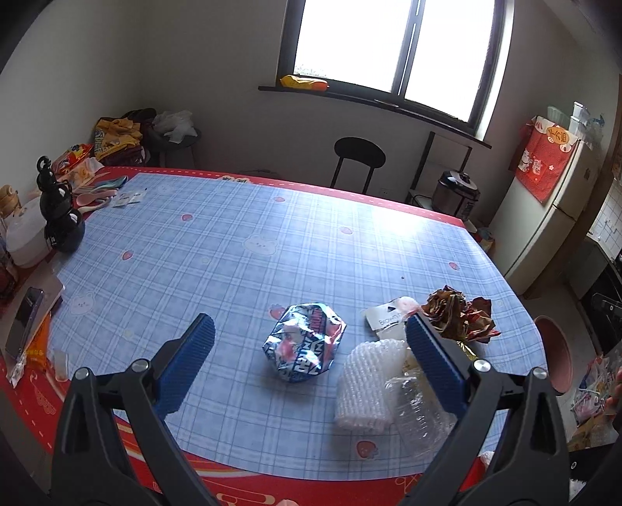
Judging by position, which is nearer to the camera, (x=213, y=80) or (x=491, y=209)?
(x=213, y=80)

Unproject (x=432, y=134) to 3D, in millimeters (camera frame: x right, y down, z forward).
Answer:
(756, -721, 1242)

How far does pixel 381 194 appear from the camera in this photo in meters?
1.55

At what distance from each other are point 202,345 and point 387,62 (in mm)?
1600

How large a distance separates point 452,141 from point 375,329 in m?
1.50

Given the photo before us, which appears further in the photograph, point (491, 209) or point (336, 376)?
point (491, 209)

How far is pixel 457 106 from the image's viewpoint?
124.1 cm

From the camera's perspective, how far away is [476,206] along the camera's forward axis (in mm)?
1598

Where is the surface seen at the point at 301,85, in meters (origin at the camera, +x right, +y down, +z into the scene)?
(-0.053, -0.857, 1.037)

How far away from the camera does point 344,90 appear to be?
1.17 m

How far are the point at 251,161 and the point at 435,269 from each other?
1.21 metres

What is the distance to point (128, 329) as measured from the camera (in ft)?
0.88

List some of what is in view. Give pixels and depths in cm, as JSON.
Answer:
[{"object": "desk", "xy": [241, 218], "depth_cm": 50.1}, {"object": "crumpled blue snack wrapper", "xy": [305, 343], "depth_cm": 29.6}, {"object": "white foam sleeve", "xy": [364, 383], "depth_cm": 23.4}, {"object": "crumpled brown-and-red wrapper", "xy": [459, 315], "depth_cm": 30.7}, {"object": "white tag", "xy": [389, 317], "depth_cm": 35.7}]

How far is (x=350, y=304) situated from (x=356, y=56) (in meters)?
1.40

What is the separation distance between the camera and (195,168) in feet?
4.32

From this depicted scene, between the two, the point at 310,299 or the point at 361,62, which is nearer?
the point at 310,299

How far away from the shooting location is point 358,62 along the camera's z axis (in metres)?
1.07

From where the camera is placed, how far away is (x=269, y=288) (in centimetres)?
37.9
